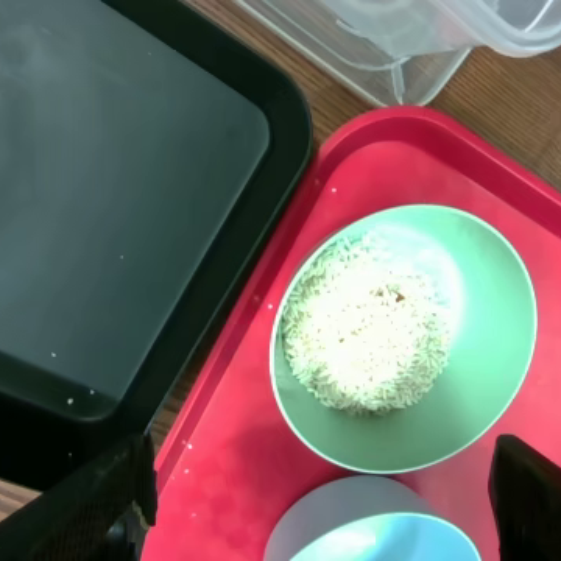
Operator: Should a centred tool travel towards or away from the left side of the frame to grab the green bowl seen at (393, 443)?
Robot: away from
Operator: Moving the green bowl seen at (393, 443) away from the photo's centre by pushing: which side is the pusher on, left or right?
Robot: left
